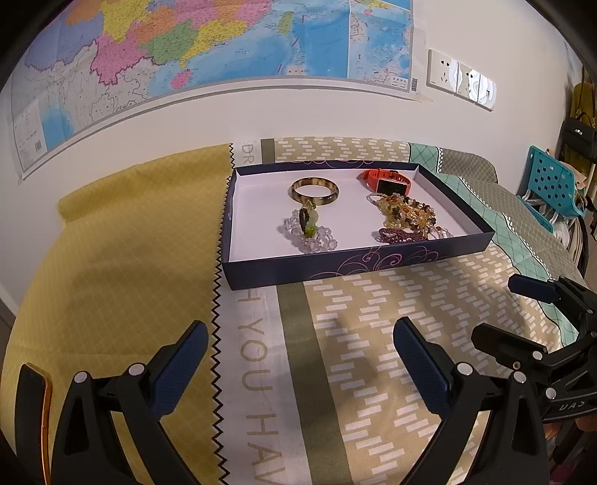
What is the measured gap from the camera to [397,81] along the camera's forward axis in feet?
1.007

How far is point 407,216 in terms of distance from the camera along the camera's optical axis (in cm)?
23.6

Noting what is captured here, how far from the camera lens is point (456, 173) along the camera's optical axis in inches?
16.95

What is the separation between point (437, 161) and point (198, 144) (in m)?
0.488

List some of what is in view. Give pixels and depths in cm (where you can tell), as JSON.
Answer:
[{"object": "purple bead bracelet", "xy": [399, 235]}, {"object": "teal chair", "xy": [552, 187]}, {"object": "map", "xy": [187, 45]}, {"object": "dark blue tray", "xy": [336, 263], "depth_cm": 18.0}, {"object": "brown bangle", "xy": [315, 191]}, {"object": "orange watch", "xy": [388, 180], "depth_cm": 27.8}]

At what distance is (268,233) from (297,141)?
211 mm

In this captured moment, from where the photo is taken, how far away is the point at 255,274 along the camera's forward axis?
173 mm

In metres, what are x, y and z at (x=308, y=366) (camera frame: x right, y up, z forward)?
(0.006, -0.071, 0.139)

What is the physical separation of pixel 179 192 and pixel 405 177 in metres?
0.353

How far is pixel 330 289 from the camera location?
185 mm

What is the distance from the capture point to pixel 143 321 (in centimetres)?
15.4

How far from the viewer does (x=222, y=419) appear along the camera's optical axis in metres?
0.109

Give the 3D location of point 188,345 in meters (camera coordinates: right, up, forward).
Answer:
(-0.048, -0.038, 0.087)

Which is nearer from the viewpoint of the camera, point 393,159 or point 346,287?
point 346,287

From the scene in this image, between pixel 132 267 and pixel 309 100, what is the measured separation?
0.363 m

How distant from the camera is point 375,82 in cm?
30.8

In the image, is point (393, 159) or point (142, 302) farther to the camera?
point (393, 159)

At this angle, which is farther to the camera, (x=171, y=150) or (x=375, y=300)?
(x=171, y=150)
